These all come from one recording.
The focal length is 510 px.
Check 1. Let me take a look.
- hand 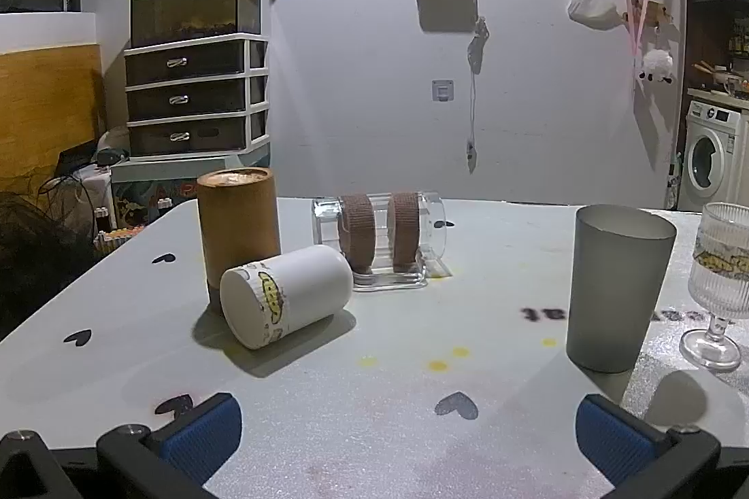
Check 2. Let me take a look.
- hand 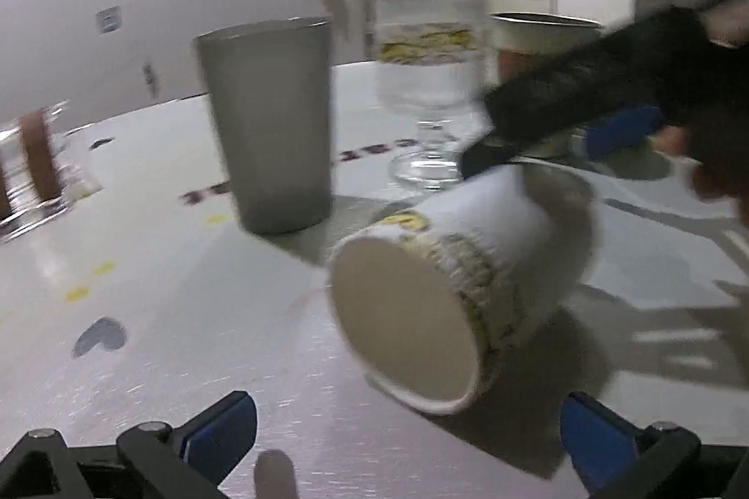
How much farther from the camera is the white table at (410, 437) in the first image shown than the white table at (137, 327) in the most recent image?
9 centimetres

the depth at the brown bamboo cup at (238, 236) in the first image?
40 centimetres

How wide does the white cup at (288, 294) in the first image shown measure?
6 centimetres

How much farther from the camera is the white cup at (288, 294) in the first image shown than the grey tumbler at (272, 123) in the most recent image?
13 centimetres

